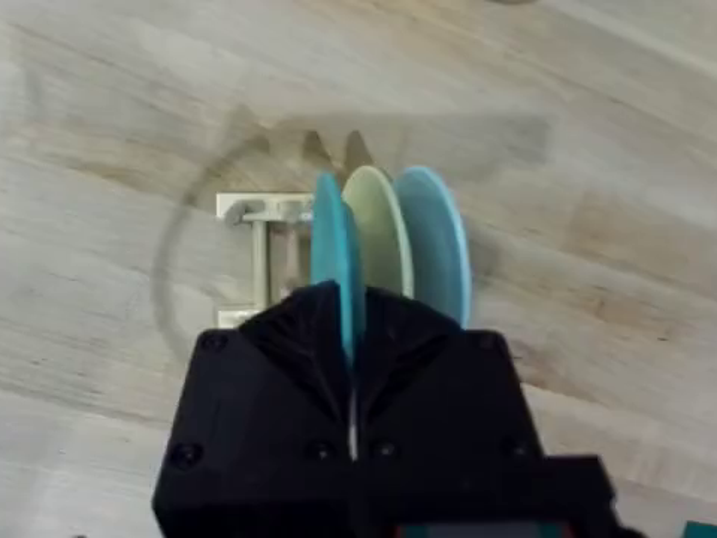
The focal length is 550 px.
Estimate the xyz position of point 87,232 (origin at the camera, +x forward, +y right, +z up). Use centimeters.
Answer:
(30.7, -15.4, 2.1)

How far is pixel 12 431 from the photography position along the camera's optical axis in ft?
1.045

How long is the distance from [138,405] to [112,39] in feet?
0.691

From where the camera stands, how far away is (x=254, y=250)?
1.045ft

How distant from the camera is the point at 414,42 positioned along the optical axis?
320 millimetres

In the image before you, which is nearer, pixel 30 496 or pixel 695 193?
pixel 30 496

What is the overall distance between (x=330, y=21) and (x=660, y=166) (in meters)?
0.229

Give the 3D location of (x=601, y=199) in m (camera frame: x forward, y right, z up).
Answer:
(0.353, 0.155, 0.045)

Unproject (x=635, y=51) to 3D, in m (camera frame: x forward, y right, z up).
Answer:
(0.342, 0.172, 0.136)

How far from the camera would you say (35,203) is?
11.83 inches

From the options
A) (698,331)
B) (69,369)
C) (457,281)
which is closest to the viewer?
(457,281)

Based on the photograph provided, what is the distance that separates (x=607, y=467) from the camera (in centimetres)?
38.4

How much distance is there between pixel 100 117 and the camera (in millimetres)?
299

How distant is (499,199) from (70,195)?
0.253 metres

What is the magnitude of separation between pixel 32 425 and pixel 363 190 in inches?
9.54

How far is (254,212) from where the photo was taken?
304 millimetres

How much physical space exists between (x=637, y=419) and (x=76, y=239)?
0.380 meters

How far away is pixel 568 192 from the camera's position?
34.9 cm

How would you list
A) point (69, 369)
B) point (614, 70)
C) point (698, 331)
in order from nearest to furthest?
point (69, 369) → point (614, 70) → point (698, 331)

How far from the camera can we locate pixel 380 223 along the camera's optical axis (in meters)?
0.239

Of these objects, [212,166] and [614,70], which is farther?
[614,70]

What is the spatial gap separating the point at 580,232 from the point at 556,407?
4.65 inches

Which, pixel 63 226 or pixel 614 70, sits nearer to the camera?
pixel 63 226
